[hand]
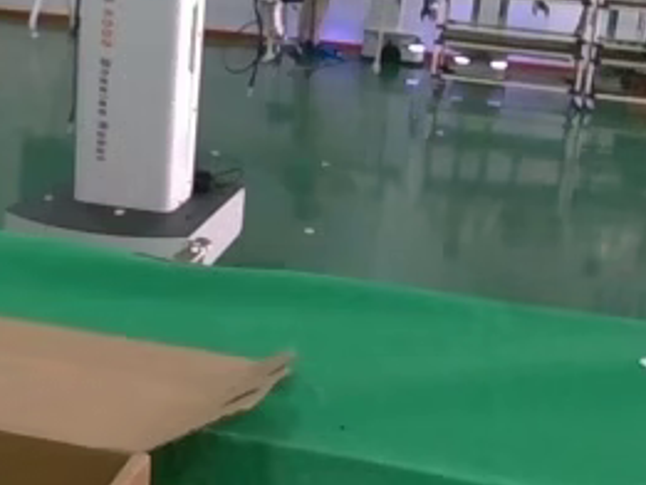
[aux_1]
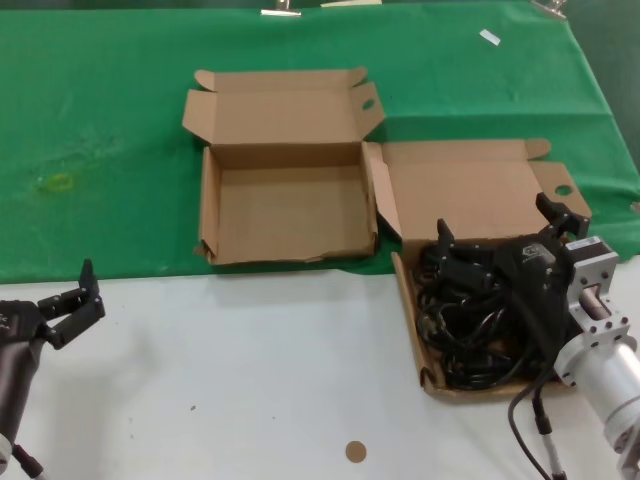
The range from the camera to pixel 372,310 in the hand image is 2.5 ft.
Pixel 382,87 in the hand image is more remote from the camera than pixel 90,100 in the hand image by 10.8 ft.
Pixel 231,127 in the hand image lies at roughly 15.3 ft from the camera.
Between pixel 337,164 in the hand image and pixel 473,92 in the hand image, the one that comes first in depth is pixel 337,164 in the hand image.
